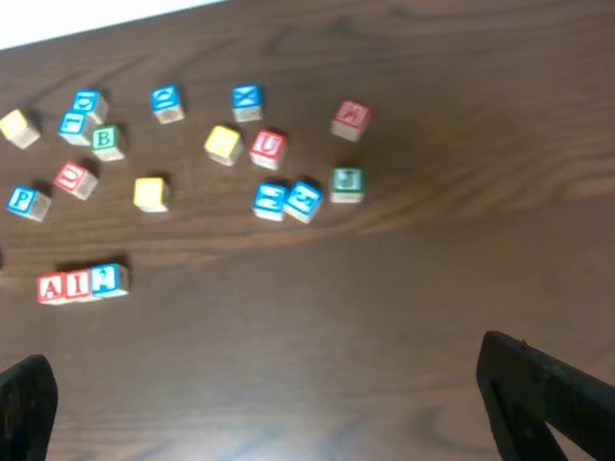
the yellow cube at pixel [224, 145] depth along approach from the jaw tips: 39.2 centimeters
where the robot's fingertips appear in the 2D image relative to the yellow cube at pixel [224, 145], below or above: below
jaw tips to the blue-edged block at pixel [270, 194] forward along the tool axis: 34.9 centimeters
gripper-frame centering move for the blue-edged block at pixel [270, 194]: right by 1.6 centimeters and down by 8.0 centimeters
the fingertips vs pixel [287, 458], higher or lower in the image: higher
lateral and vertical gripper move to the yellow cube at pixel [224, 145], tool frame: left by 3.5 centimeters and down by 3.8 centimeters
